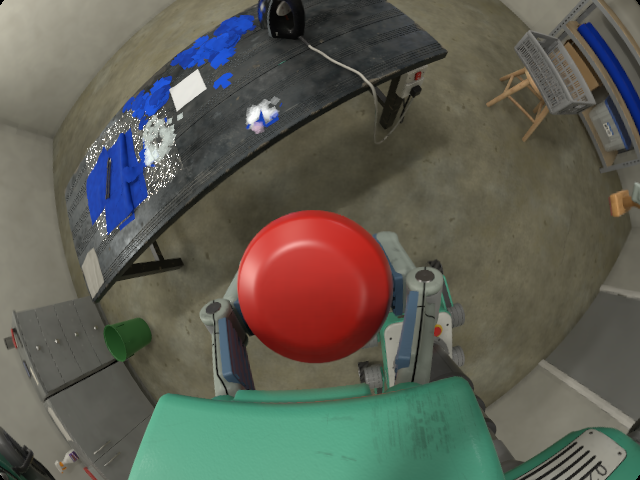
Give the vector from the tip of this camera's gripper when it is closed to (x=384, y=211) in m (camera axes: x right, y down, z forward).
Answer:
(0.298, -0.148, 0.948)

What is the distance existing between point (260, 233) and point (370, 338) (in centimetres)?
5.7

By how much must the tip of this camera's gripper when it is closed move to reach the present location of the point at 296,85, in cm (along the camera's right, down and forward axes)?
(-5.8, -39.6, 37.6)

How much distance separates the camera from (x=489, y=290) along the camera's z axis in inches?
40.21

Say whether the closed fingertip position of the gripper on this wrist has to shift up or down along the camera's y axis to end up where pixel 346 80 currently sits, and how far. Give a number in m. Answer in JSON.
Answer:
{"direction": "up", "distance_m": 0.404}

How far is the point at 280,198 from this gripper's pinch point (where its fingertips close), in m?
1.034

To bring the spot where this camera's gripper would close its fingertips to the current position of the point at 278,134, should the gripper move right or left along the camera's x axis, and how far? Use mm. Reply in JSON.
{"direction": "left", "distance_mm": 95}

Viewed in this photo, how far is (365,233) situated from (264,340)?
5.6 cm

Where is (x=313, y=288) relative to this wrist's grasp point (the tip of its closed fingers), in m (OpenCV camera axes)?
(-0.002, 0.000, -0.046)

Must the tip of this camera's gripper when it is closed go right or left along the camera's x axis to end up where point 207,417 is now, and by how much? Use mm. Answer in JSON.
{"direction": "left", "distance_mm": 23}

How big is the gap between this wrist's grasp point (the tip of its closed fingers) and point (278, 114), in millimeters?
503

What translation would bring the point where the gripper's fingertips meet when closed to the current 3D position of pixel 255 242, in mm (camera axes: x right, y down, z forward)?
(-23, -15, -41)

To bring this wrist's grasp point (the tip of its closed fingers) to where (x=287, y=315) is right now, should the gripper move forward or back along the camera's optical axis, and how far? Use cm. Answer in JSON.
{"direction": "back", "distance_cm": 4.5}

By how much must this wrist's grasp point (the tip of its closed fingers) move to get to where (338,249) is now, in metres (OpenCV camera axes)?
(0.006, -0.013, -0.047)

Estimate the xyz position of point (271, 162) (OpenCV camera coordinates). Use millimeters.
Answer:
(-239, -383, 1122)

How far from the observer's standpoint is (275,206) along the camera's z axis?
1123 millimetres

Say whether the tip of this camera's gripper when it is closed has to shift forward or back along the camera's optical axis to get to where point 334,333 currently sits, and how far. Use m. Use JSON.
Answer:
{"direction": "back", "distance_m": 0.047}

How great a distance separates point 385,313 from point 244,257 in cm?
5.6

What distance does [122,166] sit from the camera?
53.8 cm

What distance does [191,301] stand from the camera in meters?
1.179
